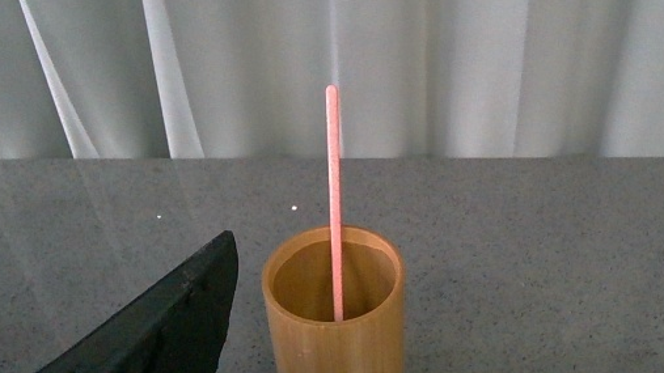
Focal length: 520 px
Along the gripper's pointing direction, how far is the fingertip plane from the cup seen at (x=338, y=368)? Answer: Roughly 10.2 cm
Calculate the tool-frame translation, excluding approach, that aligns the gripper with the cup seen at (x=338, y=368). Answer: 4.1 cm left; 18.2 cm down
